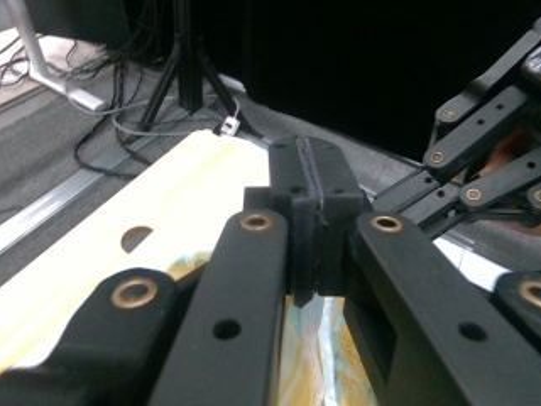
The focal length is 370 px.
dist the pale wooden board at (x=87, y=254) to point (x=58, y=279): 0.05 m.
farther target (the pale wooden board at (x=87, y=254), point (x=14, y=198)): Point (x=14, y=198).
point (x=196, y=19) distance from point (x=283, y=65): 0.35 m.
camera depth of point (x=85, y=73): 1.76 m.
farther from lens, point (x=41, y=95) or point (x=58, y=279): Point (x=41, y=95).
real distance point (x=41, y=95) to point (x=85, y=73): 0.22 m.
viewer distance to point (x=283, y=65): 1.40 m.
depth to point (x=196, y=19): 1.33 m.
